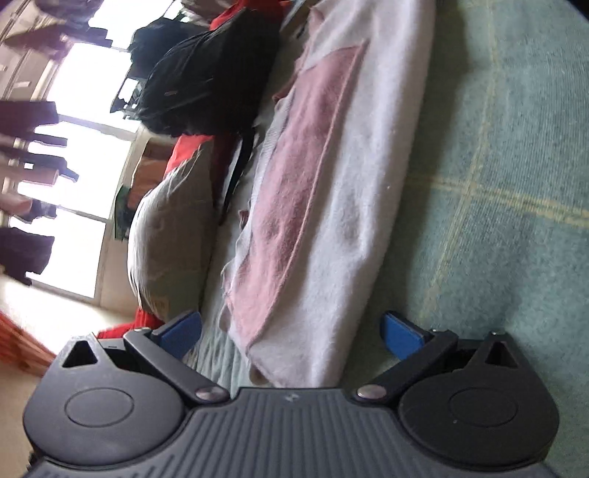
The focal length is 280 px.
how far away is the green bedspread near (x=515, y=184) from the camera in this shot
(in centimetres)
8.5
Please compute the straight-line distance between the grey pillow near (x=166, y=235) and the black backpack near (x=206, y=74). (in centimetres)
36.8
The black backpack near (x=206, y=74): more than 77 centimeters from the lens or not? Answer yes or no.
no
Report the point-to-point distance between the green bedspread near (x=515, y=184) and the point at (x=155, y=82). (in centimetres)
77.6
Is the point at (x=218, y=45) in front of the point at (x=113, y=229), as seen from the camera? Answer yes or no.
yes
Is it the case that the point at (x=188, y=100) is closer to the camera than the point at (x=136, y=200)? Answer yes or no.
yes
